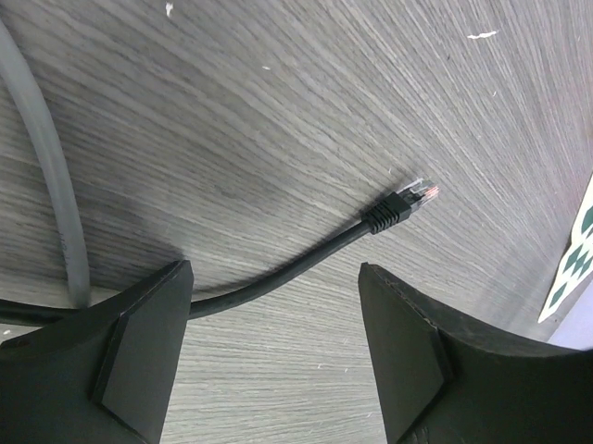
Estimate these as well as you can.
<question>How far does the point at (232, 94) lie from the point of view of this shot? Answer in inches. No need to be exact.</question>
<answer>Around 5 inches.</answer>
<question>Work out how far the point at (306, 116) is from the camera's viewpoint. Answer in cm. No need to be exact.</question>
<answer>It's 15 centimeters away.</answer>
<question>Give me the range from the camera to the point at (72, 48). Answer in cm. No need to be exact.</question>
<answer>I'd estimate 10 centimeters.</answer>
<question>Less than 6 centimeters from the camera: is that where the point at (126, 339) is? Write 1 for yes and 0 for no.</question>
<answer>0</answer>
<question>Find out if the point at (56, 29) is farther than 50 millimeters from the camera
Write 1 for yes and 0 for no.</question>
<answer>1</answer>
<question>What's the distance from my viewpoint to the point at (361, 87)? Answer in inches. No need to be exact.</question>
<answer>Roughly 6 inches.</answer>
